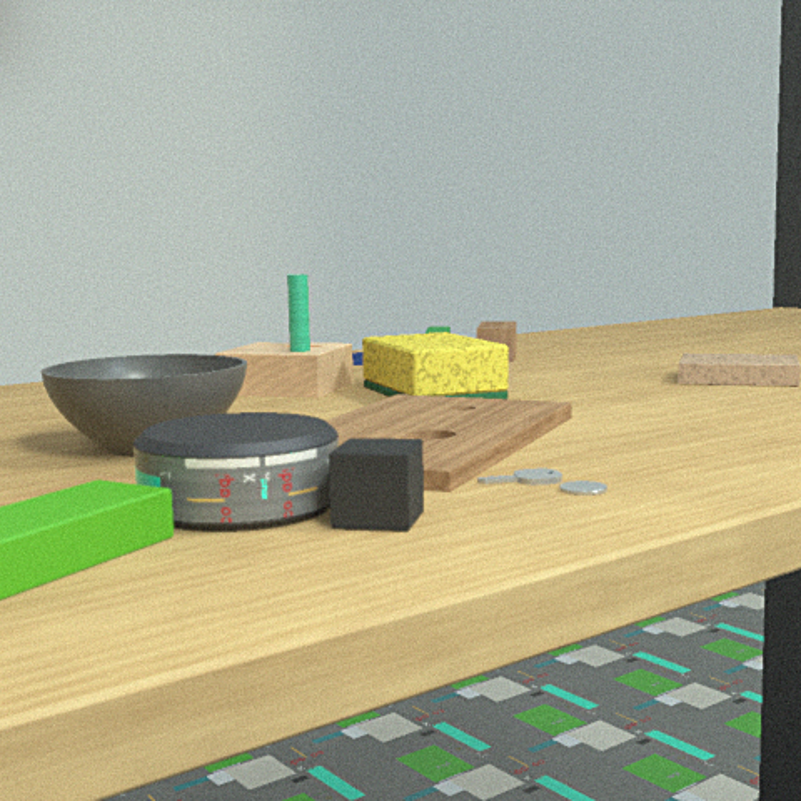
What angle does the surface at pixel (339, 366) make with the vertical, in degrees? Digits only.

0

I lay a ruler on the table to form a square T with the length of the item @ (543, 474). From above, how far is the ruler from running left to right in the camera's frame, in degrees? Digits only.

80

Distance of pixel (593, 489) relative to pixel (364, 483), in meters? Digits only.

0.11

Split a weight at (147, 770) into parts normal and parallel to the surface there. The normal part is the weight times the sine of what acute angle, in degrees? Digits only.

0

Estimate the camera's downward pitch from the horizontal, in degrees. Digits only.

9

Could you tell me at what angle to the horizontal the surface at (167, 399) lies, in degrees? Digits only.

68

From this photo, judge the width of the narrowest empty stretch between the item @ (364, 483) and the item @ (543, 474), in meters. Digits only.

0.06

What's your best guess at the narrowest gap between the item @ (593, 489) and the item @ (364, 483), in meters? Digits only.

0.07

